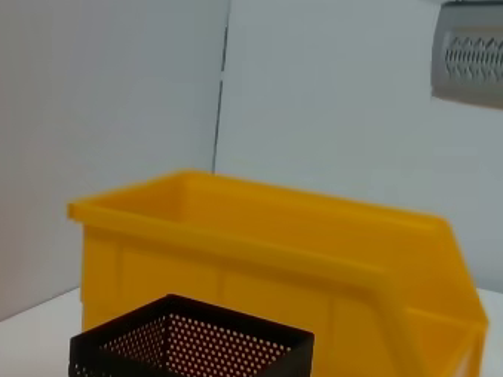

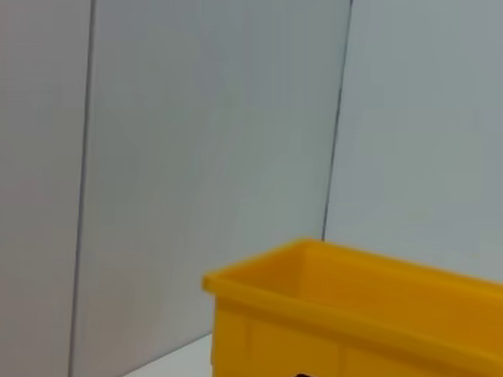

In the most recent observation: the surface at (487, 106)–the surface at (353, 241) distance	0.20 m
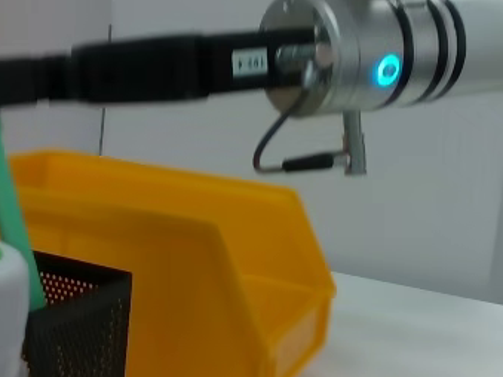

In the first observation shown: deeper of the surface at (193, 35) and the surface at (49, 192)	The surface at (193, 35)
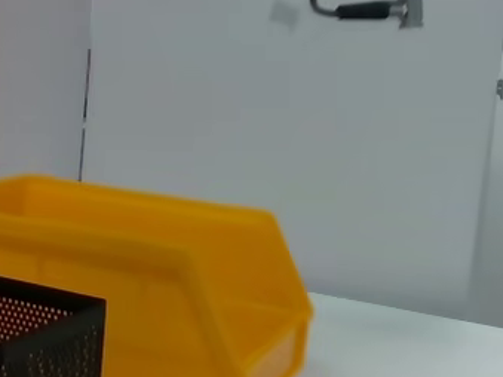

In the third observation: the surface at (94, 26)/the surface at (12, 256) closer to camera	The surface at (12, 256)
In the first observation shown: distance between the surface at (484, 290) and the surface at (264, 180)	0.24 m
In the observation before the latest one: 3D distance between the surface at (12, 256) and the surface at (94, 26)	0.78 m
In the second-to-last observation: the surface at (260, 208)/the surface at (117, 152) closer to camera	The surface at (260, 208)
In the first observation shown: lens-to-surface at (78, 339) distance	0.34 m
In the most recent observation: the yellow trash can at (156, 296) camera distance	0.47 m
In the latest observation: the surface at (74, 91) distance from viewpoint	0.91 m
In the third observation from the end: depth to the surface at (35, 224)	0.57 m
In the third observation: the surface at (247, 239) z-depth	0.59 m
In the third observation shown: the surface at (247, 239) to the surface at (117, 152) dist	0.39 m
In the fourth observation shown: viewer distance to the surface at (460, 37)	0.84 m
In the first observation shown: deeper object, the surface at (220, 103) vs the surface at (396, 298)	The surface at (220, 103)
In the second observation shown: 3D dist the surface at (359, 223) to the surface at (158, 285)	0.32 m
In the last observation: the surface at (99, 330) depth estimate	0.38 m
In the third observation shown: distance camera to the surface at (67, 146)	0.87 m
